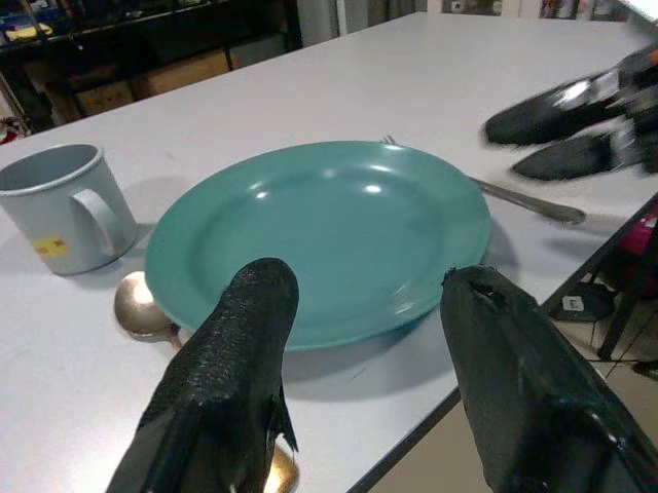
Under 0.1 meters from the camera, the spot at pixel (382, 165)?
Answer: no
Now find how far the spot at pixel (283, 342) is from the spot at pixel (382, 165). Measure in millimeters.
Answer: approx. 277 millimeters
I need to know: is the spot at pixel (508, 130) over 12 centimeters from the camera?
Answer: yes
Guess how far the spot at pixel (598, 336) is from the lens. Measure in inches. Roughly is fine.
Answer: approx. 40 inches
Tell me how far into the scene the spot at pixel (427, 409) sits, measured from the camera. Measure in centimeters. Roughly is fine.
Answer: approx. 20 centimeters
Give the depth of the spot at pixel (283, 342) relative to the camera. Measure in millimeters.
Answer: approx. 86 millimeters
